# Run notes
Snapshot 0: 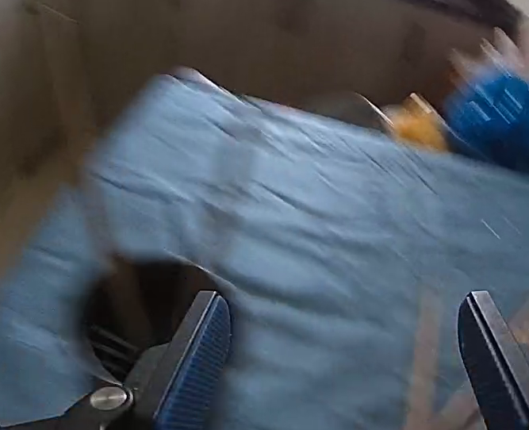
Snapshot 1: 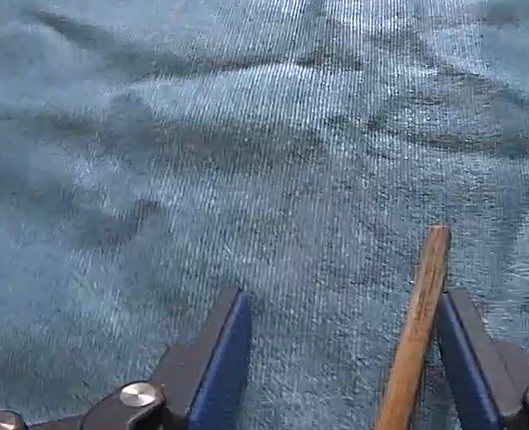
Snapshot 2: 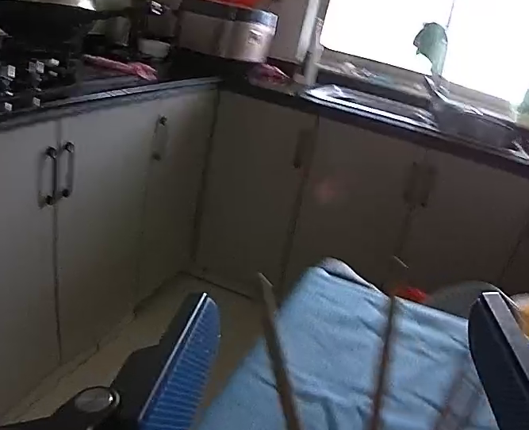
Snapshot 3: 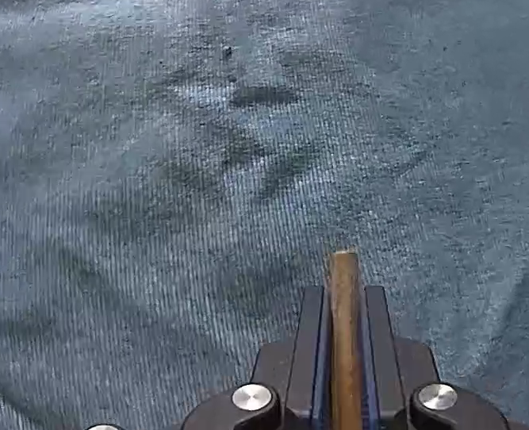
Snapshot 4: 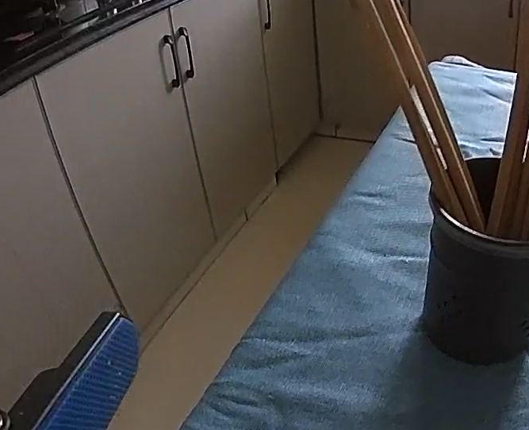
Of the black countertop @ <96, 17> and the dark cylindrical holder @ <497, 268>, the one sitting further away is the black countertop.
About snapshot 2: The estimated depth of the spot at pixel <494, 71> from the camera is 1823 millimetres.
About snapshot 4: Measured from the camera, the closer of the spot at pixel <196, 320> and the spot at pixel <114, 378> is the spot at pixel <114, 378>.
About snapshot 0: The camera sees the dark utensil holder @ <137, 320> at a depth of 221 millimetres.
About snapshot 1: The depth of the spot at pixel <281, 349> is 126 millimetres.
